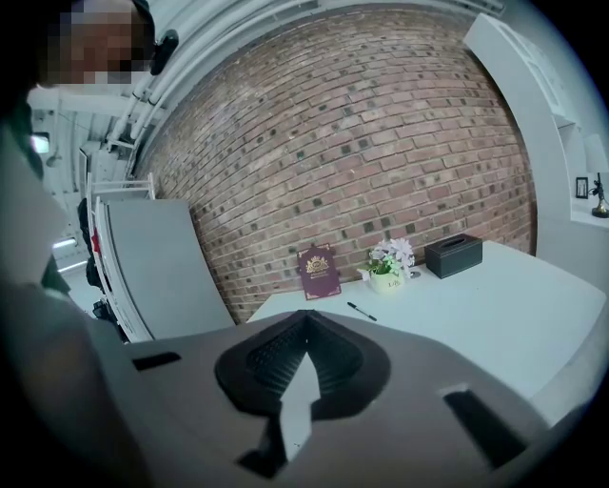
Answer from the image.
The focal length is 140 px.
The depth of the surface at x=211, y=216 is 0.816 m.
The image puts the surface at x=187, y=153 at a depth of 0.781 m.
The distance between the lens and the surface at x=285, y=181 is 0.646 m.
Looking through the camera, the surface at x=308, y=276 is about 0.607 m away.
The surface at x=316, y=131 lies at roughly 0.558 m from the camera.
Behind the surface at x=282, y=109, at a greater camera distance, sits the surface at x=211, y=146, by 0.147 m.
